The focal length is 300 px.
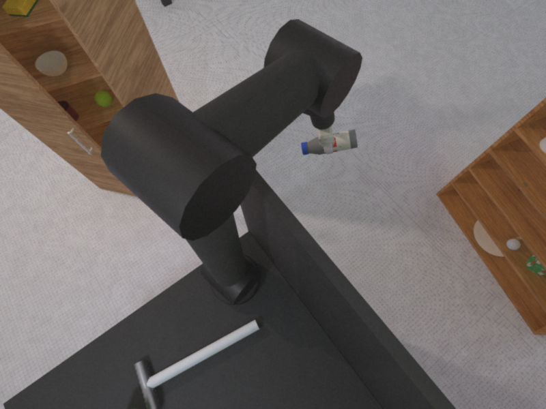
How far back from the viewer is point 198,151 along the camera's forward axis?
0.249m

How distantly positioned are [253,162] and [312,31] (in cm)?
25.0

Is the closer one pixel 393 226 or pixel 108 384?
pixel 108 384

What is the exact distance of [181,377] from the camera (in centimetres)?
72.2

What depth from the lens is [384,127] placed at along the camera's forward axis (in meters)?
2.137

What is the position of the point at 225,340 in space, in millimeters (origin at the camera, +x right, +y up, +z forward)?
(-116, -332, 729)

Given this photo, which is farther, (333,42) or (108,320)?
(108,320)

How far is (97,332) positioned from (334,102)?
1800 mm

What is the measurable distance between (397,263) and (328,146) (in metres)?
1.380

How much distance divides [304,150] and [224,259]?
340 millimetres

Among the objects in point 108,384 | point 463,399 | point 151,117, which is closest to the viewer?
point 151,117

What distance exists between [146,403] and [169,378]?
0.066 metres

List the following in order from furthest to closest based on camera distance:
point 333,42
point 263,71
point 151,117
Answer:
point 333,42, point 263,71, point 151,117

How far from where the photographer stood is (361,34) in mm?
2514

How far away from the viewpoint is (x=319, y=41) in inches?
16.17

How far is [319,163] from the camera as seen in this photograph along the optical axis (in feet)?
6.664

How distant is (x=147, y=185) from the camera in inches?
10.18

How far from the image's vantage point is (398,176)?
1980mm

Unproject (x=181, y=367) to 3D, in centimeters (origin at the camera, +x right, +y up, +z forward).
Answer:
(-21.6, -38.7, 70.8)

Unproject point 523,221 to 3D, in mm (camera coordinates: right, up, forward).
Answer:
(1230, -86, 1469)

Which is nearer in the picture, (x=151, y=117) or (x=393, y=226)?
(x=151, y=117)

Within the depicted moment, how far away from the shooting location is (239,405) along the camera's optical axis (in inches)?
27.42

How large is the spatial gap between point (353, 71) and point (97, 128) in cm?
180.3
